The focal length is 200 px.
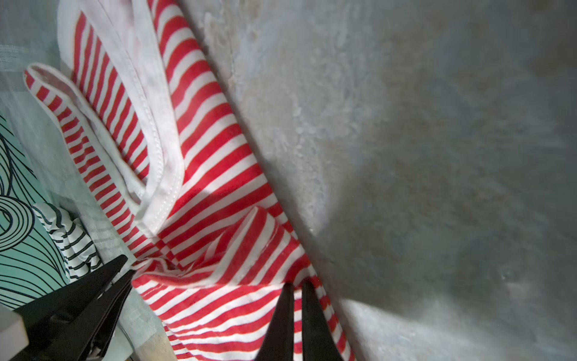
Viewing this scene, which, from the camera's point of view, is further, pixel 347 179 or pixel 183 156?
pixel 183 156

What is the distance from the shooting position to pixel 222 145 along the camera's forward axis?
0.293ft

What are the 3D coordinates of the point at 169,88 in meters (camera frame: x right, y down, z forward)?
(-0.057, -0.038, 0.091)

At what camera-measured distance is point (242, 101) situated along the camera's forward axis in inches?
3.40

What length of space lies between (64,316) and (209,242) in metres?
0.166

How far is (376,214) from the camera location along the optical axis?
7.2 cm

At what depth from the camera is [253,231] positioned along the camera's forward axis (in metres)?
0.088

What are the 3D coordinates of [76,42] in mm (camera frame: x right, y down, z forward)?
(-144, -82, 132)

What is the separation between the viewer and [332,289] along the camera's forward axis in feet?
0.308

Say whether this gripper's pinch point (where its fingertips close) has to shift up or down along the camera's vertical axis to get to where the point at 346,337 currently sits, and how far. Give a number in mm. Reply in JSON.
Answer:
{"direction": "down", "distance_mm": 22}

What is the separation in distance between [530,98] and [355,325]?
9.7cm

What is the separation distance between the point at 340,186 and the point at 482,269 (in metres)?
0.047

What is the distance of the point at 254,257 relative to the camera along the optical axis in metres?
0.090

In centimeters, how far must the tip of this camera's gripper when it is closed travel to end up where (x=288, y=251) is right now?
2.1

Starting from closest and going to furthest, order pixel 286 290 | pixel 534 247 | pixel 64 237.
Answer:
pixel 534 247 → pixel 286 290 → pixel 64 237

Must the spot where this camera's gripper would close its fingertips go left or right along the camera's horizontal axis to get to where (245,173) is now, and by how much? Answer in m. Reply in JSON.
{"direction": "left", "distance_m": 0.021}

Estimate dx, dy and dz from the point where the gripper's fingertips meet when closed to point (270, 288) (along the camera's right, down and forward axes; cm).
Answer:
(-1.1, 0.0, 0.4)

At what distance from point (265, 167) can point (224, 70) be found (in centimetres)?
4.2

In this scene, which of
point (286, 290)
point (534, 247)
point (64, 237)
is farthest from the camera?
point (64, 237)

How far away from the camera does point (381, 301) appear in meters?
0.082

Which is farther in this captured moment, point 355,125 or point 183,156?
point 183,156

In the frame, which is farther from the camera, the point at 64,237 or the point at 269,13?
the point at 64,237

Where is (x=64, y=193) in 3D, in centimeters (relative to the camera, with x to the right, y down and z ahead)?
(-38.2, 2.4, 33.4)

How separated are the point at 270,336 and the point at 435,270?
0.057 meters

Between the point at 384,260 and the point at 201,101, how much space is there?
0.312 ft

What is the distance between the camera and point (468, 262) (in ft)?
0.203

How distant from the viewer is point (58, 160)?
28.5cm
